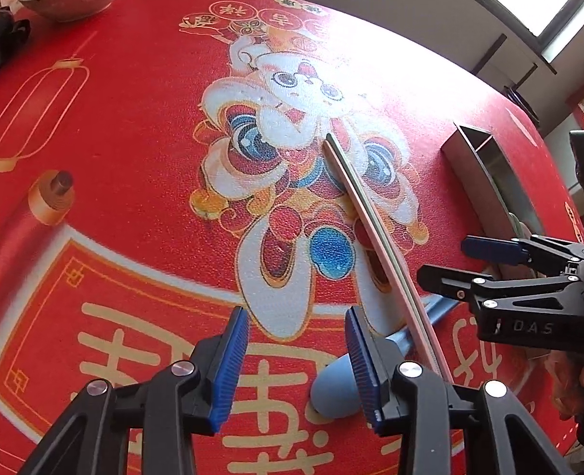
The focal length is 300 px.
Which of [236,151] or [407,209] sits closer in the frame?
[236,151]

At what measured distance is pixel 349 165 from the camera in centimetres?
23.6

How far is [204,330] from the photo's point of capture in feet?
0.517

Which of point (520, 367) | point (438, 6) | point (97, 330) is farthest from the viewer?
point (438, 6)

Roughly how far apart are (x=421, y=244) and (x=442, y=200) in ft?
0.233

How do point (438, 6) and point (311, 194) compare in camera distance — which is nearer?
point (311, 194)

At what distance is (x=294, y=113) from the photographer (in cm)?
25.9

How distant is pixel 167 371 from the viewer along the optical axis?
79mm

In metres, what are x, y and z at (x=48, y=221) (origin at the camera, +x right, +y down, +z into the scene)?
(-0.163, -0.011, 0.149)

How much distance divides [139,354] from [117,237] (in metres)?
0.073

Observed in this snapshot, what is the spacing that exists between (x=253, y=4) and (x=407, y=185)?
379mm

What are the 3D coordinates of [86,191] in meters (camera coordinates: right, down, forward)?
(-0.142, -0.032, 0.167)

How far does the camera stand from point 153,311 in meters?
0.153

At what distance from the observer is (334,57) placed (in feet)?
1.112

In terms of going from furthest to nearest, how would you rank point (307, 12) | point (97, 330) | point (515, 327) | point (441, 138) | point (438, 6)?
point (438, 6) → point (307, 12) → point (441, 138) → point (97, 330) → point (515, 327)

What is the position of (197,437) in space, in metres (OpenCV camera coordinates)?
(-0.052, 0.109, 0.129)

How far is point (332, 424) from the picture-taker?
15.3 cm

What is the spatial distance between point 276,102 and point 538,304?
261mm

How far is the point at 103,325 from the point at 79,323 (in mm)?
16

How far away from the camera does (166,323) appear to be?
0.499 feet

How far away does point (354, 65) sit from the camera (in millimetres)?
345

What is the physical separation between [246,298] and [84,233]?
0.371 ft

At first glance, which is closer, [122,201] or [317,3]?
[122,201]
